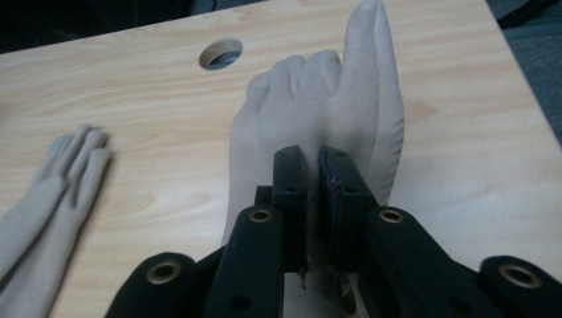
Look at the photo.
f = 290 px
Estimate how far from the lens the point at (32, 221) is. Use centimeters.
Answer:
The depth is 21.1 centimeters.
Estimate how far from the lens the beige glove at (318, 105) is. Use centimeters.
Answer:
The depth is 11.5 centimeters.
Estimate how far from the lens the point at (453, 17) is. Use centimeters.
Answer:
The depth is 24.7 centimeters.
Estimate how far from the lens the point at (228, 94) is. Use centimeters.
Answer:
The depth is 26.6 centimeters.
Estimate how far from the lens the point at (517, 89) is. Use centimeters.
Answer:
The depth is 19.7 centimeters.
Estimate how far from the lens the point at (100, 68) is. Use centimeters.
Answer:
The depth is 35.1 centimeters.
